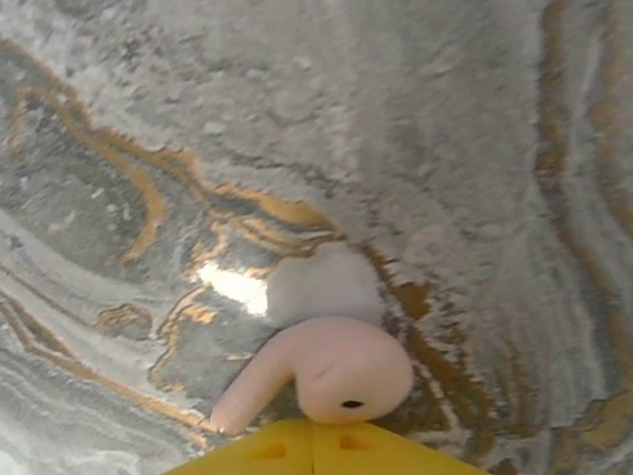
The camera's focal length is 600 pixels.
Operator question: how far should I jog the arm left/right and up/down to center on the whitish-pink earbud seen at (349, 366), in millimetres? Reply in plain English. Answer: The move is 5 millimeters right and 18 millimeters up.
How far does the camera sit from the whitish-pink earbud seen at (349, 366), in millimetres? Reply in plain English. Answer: It's about 83 millimeters away.
